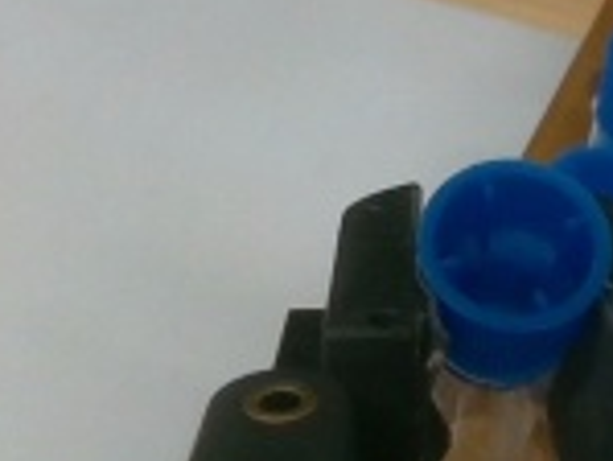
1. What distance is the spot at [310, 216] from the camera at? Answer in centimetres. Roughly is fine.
28 cm.
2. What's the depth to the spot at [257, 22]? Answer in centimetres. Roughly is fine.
35 cm.
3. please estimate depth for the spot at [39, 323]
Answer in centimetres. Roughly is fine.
27 cm.
